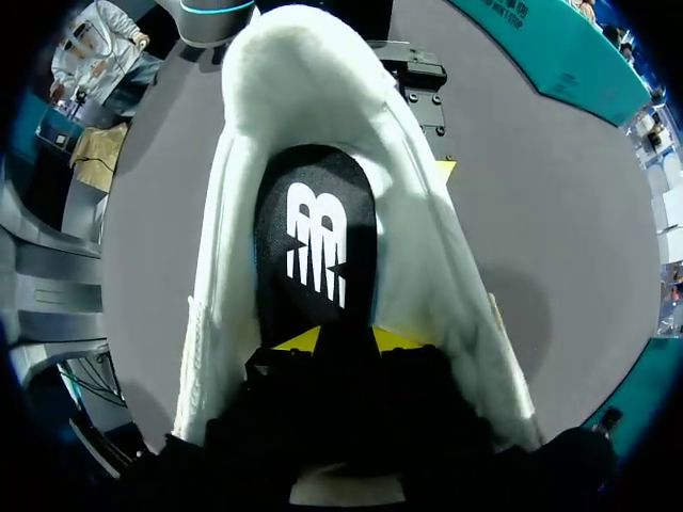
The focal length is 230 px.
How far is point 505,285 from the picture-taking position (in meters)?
0.127

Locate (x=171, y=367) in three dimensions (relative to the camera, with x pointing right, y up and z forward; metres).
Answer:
(-0.167, -0.116, 0.144)

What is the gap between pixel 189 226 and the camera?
0.528ft

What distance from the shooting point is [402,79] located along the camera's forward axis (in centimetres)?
9.9

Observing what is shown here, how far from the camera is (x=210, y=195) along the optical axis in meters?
0.067

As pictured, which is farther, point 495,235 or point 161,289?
point 161,289

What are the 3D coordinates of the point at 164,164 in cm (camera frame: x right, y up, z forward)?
(-20.1, 9.0, 17.9)

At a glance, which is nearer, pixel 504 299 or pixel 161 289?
pixel 504 299

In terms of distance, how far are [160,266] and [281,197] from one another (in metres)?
0.160

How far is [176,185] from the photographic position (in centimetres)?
17.1

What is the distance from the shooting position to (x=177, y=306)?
15.1 cm

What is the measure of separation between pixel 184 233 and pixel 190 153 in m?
0.085

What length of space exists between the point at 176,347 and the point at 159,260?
82 millimetres

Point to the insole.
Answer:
[315,245]

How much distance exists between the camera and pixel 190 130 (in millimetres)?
181

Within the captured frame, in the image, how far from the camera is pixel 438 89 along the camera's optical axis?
10.1 cm
